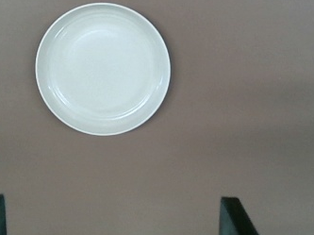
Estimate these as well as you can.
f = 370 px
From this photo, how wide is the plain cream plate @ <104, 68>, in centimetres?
20.0
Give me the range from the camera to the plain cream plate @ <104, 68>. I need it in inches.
21.8
